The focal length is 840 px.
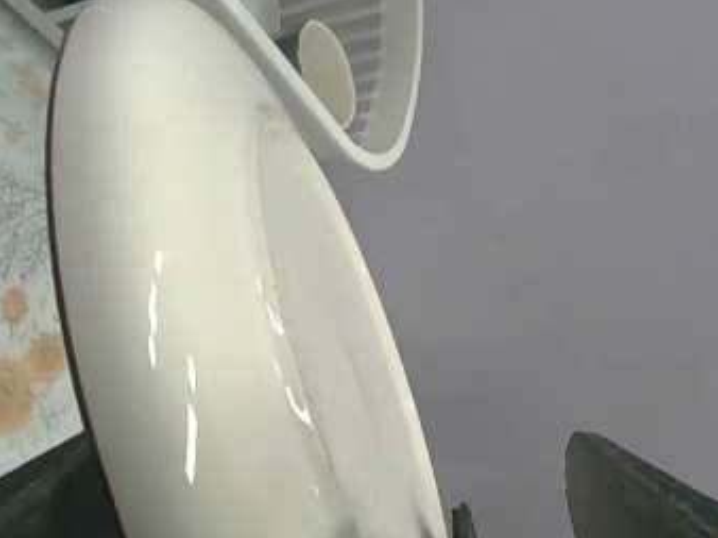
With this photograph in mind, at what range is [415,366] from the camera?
0.853 m

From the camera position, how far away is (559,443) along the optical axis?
80.9cm

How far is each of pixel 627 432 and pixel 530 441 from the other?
98mm

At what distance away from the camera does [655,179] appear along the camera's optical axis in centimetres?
70.1

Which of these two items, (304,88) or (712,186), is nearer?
(304,88)

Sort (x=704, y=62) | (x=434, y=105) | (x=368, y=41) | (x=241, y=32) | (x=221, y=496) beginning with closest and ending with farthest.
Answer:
(x=221, y=496), (x=241, y=32), (x=704, y=62), (x=368, y=41), (x=434, y=105)

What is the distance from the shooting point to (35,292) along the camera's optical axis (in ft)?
1.706

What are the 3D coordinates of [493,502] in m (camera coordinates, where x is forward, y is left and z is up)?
(0.864, -0.143, -0.247)

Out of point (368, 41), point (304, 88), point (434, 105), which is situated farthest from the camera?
point (434, 105)

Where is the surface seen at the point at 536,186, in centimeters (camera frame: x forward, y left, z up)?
(74.7, -15.6, 7.2)

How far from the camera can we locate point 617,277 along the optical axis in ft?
2.415

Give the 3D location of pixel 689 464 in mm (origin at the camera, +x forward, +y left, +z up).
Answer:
(753, -304, -180)

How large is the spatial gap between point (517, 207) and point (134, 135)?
662 mm

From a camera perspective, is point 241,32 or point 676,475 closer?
point 241,32

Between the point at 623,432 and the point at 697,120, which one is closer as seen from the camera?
the point at 697,120

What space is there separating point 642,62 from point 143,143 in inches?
25.00

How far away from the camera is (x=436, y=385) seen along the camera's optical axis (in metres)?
0.848

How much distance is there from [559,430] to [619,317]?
133mm

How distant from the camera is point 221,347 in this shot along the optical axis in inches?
4.51

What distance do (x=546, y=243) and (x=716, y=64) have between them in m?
0.198

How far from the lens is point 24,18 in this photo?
0.532 meters

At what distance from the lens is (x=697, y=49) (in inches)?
26.04
